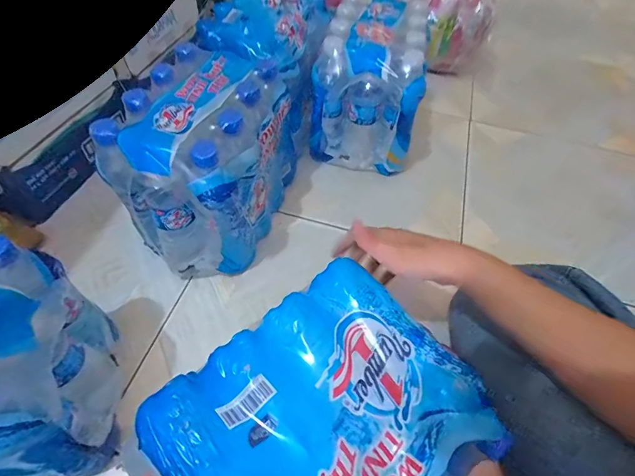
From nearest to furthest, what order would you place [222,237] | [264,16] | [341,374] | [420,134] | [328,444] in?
[328,444] < [341,374] < [222,237] < [264,16] < [420,134]

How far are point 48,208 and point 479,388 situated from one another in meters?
0.65

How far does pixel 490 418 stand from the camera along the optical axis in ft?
1.02

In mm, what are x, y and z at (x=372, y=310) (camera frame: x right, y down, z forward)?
(52, 70, 351)

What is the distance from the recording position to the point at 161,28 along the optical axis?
0.73m

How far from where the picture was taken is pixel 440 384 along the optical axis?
31.9cm

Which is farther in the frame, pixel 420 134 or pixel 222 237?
pixel 420 134

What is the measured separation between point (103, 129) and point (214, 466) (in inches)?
14.35

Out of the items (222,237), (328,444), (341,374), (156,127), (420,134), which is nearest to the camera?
(328,444)

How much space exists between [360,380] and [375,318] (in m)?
0.06

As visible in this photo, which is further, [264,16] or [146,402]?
[264,16]

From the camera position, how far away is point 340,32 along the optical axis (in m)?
0.59

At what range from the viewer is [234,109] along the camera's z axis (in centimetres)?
45.9

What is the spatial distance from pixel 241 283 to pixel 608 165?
2.604 ft

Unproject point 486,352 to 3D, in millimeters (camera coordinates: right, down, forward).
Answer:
(197, 133, 424)

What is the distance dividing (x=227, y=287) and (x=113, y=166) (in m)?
0.22

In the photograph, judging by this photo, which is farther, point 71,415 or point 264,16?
point 264,16

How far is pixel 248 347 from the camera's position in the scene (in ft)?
1.07

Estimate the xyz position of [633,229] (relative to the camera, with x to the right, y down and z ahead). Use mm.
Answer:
(630, -17, 728)

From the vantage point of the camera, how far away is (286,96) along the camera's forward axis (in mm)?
544

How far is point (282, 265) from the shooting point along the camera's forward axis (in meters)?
0.58

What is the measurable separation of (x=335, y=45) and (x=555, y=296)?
1.498 ft

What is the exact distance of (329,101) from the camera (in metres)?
0.62
